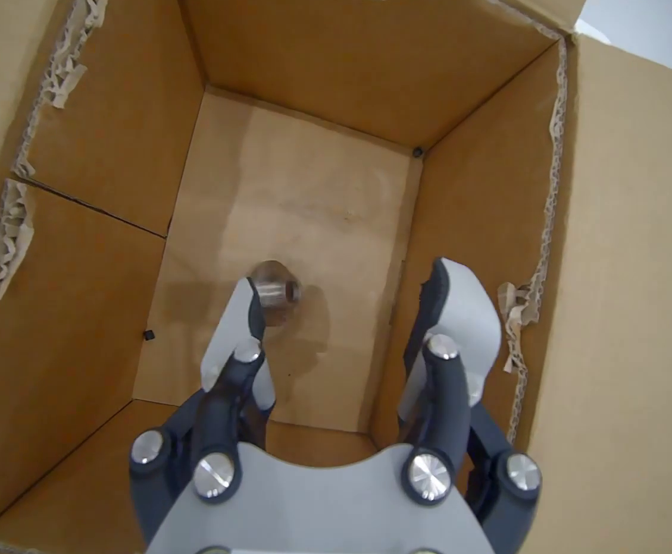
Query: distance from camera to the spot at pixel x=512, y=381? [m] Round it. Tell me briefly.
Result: 0.14 m.
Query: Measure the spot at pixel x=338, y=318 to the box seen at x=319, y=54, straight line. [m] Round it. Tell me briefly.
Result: I'd say 0.21 m.
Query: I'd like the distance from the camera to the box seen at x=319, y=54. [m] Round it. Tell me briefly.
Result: It's 0.20 m away.
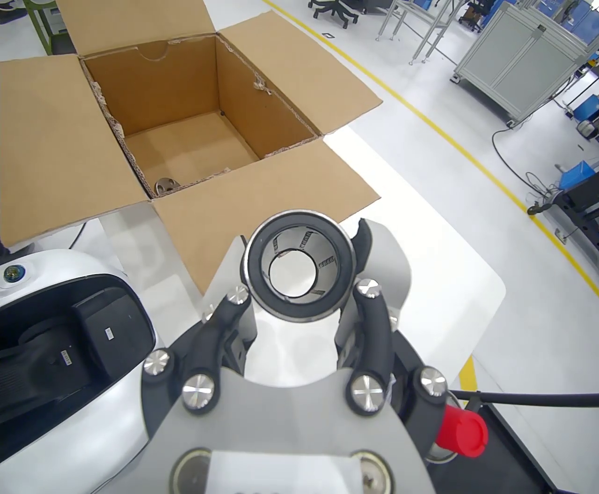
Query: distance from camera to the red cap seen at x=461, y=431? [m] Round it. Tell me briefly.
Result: 0.16 m.
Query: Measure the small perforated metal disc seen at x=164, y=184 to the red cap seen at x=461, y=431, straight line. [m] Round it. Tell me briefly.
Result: I'd say 0.48 m.
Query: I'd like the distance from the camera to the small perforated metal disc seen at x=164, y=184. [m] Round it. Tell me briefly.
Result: It's 0.38 m away.
